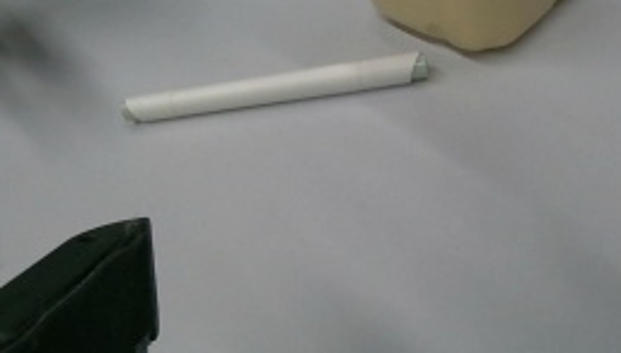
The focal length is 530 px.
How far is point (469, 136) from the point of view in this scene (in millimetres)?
200

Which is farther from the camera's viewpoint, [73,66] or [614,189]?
[73,66]

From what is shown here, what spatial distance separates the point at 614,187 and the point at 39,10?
374 millimetres

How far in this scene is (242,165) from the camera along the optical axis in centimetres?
22.6

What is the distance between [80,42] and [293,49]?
14.8 cm

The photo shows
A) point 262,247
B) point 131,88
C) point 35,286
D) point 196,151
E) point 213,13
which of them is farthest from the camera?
point 213,13

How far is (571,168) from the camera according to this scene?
177 mm

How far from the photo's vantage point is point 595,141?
0.594 ft

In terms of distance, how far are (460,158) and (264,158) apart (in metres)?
0.081

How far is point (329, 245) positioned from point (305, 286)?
1.7 centimetres

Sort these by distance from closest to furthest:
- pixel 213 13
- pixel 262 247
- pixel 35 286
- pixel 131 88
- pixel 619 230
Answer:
1. pixel 35 286
2. pixel 619 230
3. pixel 262 247
4. pixel 131 88
5. pixel 213 13

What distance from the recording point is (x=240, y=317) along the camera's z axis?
0.181 meters

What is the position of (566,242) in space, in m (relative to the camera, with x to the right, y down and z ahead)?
(0.082, 0.021, 0.161)

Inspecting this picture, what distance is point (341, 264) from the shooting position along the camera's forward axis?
0.181 meters

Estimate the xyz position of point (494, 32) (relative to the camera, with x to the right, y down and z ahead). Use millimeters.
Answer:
(75, -58, 210)

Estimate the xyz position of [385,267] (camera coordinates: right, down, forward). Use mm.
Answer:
(26, 31, 176)

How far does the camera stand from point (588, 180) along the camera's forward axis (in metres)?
0.172

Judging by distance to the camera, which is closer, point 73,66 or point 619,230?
point 619,230

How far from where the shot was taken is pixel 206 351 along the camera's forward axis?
0.176 meters

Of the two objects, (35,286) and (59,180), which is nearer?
(35,286)

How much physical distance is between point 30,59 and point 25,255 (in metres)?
0.159

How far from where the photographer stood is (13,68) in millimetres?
338

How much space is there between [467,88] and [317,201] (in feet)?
0.259
